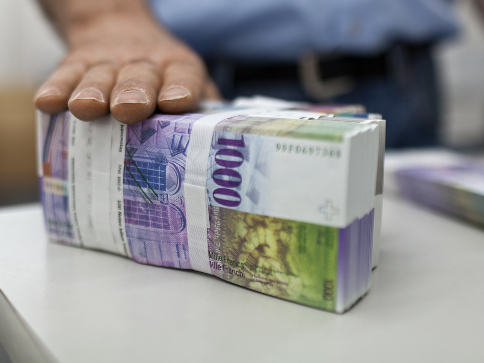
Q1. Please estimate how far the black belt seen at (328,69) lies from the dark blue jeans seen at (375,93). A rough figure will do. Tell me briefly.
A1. The distance is about 0.08 meters.

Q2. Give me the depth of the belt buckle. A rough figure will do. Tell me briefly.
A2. Around 0.71 meters.

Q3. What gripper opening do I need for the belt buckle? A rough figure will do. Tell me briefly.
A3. The belt buckle: about 0.05 meters.

